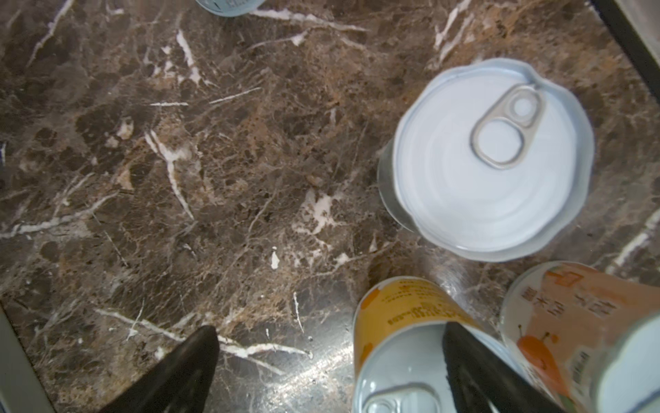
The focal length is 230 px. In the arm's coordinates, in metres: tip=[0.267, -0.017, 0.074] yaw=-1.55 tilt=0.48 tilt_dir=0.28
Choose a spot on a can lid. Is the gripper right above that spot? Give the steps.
Can lid: pixel (489, 139)
Going straight down, the gripper lands at: (339, 281)
Error right in the picture: about 0.066 m
Error up in the picture: about 0.074 m
Picture right, in the arm's axes = (cos(yaw), sin(yaw)) = (cos(-1.55), sin(-1.55)) = (0.021, -1.000)
Picture up, in the arm's axes = (-sin(yaw), cos(yaw)) = (1.000, 0.021)
Move = error right * picture right + error up * picture up = 0.066 * (0.021, -1.000) + 0.074 * (1.000, 0.021) = (0.075, -0.064) m
Target = tip + move = (0.267, -0.017) + (0.075, -0.064) = (0.342, -0.081) m
Distance to move = sqrt(0.075^2 + (-0.064)^2) = 0.099 m
Lined up (within 0.02 m)? 0.099 >= 0.02, so no
